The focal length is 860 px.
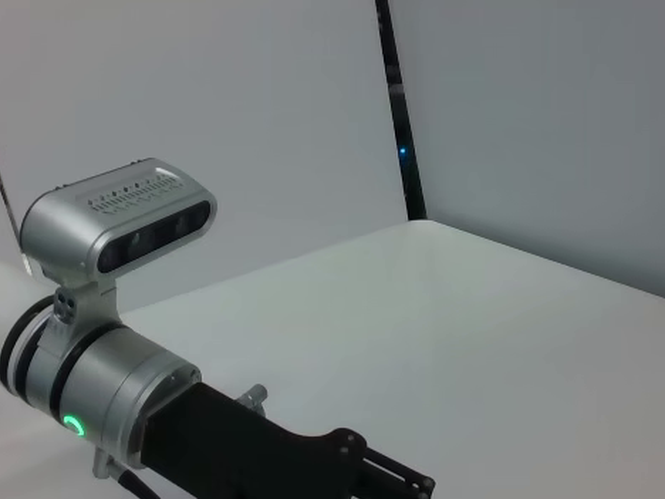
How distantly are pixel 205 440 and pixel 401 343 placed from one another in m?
0.303

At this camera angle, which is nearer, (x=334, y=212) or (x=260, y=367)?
(x=260, y=367)

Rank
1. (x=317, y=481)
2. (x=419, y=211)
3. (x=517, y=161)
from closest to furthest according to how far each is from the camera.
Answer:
(x=317, y=481) → (x=517, y=161) → (x=419, y=211)

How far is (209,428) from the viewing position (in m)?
0.403

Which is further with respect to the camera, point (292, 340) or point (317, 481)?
point (292, 340)

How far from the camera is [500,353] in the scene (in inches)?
24.88

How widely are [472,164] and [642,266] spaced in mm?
228

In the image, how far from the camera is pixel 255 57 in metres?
0.859

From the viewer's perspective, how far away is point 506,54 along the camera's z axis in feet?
2.527

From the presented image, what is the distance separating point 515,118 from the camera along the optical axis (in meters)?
0.791

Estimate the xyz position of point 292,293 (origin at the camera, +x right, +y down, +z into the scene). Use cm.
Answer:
(-3.9, 4.3, 83.1)

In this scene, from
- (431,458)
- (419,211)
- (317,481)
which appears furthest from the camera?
(419,211)

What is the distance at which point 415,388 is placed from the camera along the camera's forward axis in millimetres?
603

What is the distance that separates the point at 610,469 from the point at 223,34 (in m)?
0.553

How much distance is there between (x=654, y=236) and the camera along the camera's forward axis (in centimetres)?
68.4

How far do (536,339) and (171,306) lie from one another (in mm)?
383

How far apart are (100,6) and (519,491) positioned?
0.561m

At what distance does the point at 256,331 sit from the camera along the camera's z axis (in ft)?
2.482

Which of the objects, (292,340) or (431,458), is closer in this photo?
(431,458)

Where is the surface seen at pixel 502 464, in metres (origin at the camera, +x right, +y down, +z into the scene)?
(0.098, 0.124, 0.500)

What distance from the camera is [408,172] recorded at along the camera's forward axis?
3.227 ft

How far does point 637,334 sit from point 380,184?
0.401 metres

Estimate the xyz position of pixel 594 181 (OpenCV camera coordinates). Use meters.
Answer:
(0.217, -0.057, 0.724)
